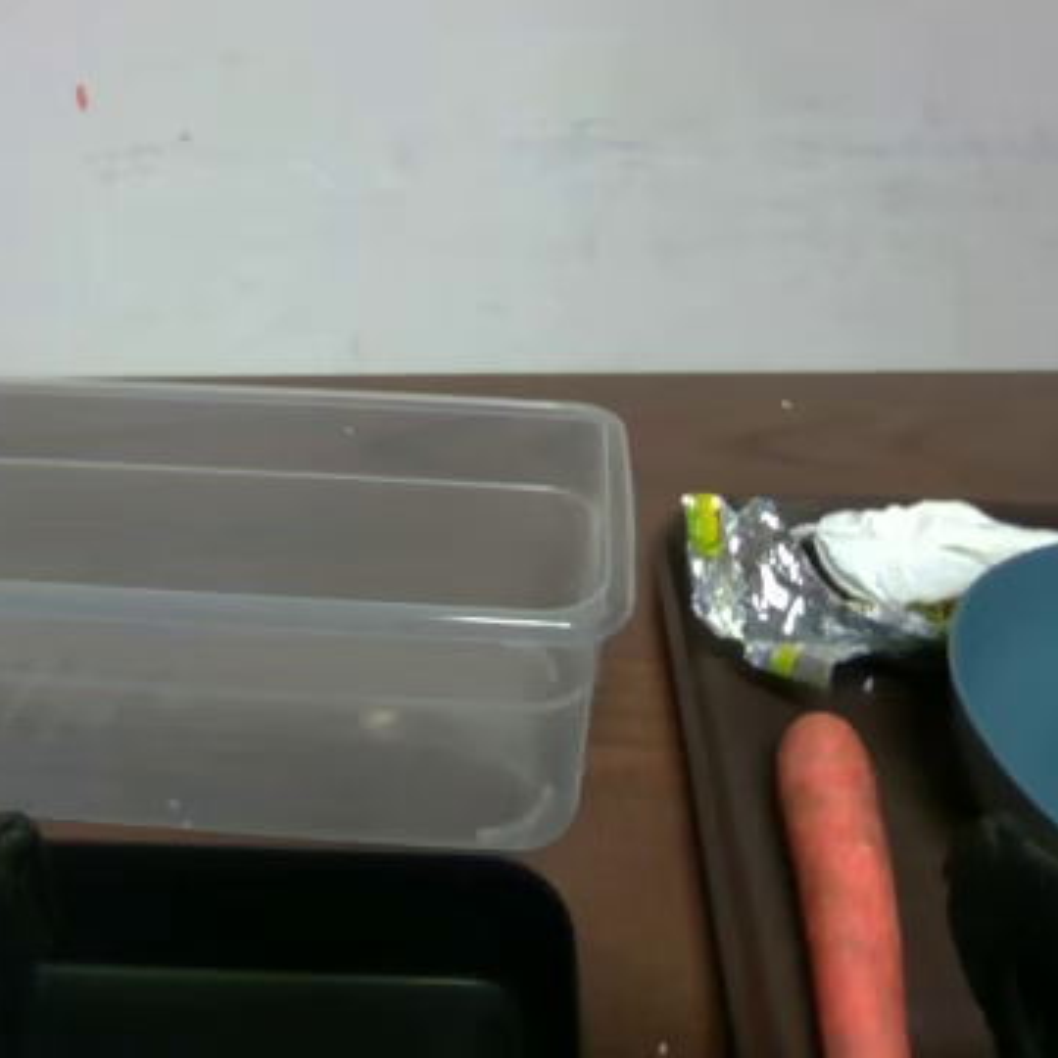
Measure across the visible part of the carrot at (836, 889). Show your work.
Real span ~ 2.6 cm
Endpoints: (800, 895), (892, 880)
Span in the image = sqrt((892 - 800)**2 + (895 - 880)**2) = 93 px
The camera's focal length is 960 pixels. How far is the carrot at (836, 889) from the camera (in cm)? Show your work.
Distance = focal length * real span / span in the image = 960 * 2.6 / 93 = 26.8 cm
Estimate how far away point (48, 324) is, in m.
0.59
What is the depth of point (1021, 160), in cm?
56.0
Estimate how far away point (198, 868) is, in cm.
24.6
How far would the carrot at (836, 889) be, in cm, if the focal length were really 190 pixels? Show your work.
Distance = focal length * real span / span in the image = 190 * 2.6 / 93 = 5.3 cm
